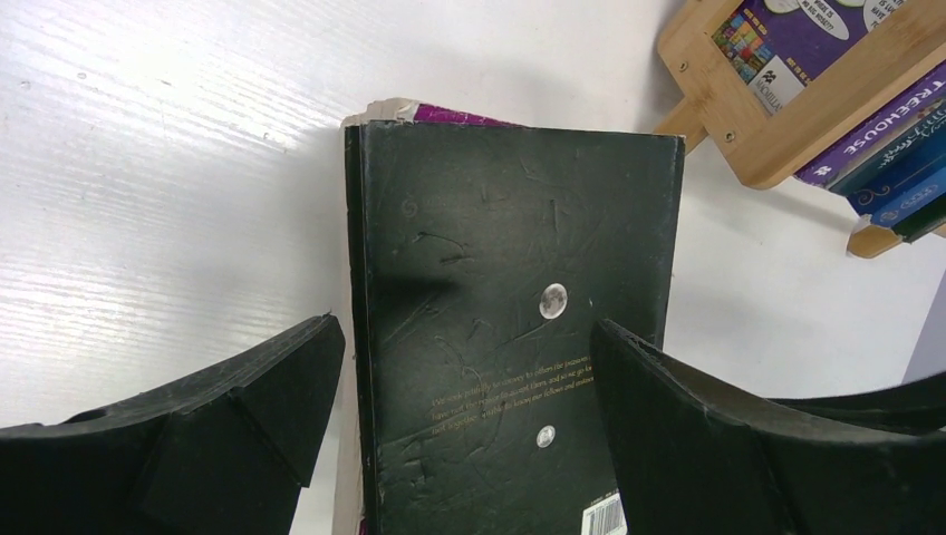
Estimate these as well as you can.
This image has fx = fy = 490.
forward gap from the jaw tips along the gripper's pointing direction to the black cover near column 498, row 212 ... 3.7 cm.
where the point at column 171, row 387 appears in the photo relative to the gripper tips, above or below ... Below.
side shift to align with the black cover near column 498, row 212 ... 1.1 cm to the right.
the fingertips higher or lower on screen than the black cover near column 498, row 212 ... Lower.
